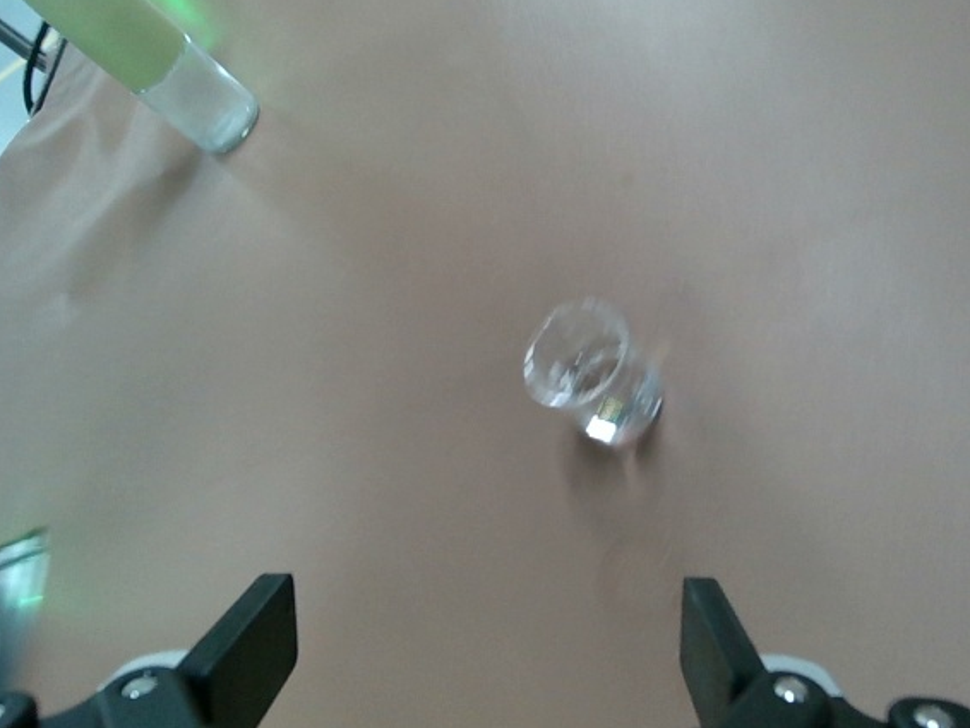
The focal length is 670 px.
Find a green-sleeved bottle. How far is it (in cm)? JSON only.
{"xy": [115, 31], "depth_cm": 52.6}
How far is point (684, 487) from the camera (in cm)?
30.2
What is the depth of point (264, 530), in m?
0.41
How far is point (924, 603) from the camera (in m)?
0.24
